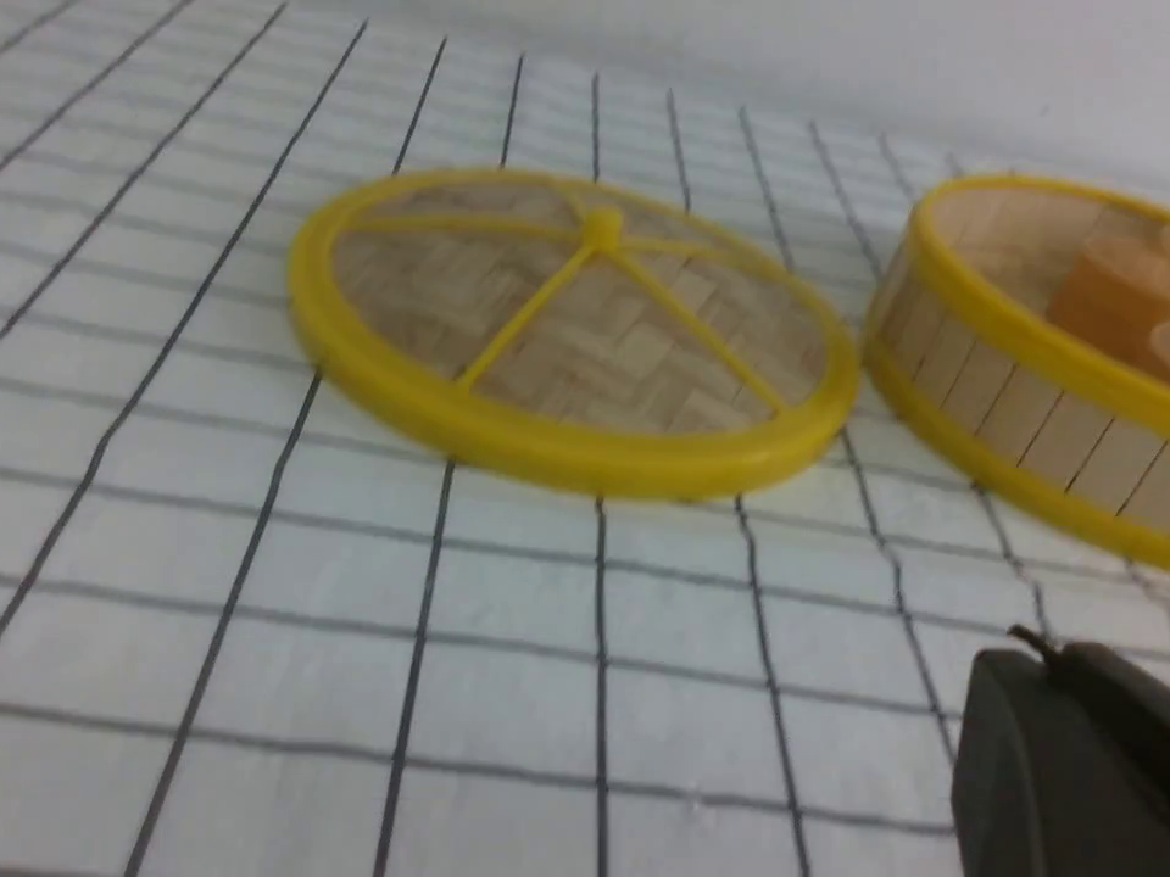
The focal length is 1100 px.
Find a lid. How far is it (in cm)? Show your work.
Position in the image: (591, 318)
Opposite edges: (293, 254), (848, 412)
Size in pixels = sqrt((848 - 293)^2 + (412 - 254)^2) = 577 px
True size ≈ 20.3 cm
Distance = focal length * true size / size in pixels = 1100 * 20.3 / 577 = 38.7 cm
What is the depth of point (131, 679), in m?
0.25
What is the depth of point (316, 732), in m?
0.25
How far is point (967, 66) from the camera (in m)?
0.70
